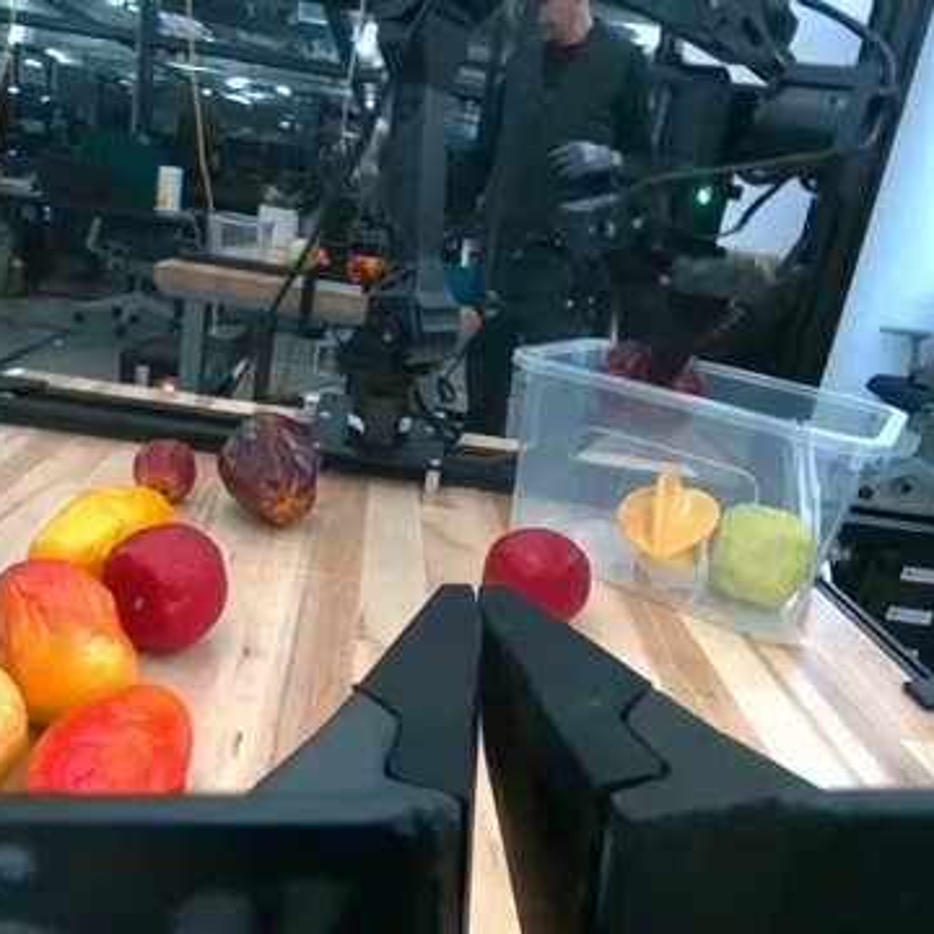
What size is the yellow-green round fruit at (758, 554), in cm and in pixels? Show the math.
Real size ≈ 6.3 cm
Edge pixels: (711, 543), (809, 567)
Size in pixels = √((809 − 711)² + (567 − 543)²) = 101 px
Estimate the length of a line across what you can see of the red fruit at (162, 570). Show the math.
Real size ≈ 6.2 cm
Edge pixels: (146, 531), (192, 641)
Size in pixels = √((192 − 146)² + (641 − 531)²) = 119 px
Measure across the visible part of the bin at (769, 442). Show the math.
Real size ≈ 21.6 cm
Edge pixels: (519, 449), (839, 525)
Size in pixels = √((839 − 519)² + (525 − 449)²) = 329 px
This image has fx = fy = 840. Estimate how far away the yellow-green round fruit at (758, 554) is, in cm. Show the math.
Distance from the camera = focal length × real size ÷ size in pixels = 840 × 6.3 ÷ 101 = 52.4 cm
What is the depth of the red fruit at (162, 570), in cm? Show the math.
Distance from the camera = focal length × real size ÷ size in pixels = 840 × 6.2 ÷ 119 = 43.8 cm
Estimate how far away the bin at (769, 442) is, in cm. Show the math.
Distance from the camera = focal length × real size ÷ size in pixels = 840 × 21.6 ÷ 329 = 55.1 cm
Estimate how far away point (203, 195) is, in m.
4.358
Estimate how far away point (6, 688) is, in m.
0.310
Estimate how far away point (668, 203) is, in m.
0.568
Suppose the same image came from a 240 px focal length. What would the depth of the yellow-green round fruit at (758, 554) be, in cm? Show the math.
Distance from the camera = focal length × real size ÷ size in pixels = 240 × 6.3 ÷ 101 = 15.0 cm
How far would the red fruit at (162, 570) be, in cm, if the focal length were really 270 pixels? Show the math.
Distance from the camera = focal length × real size ÷ size in pixels = 270 × 6.2 ÷ 119 = 14.1 cm
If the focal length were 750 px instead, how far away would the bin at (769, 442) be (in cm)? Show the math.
Distance from the camera = focal length × real size ÷ size in pixels = 750 × 21.6 ÷ 329 = 49.2 cm
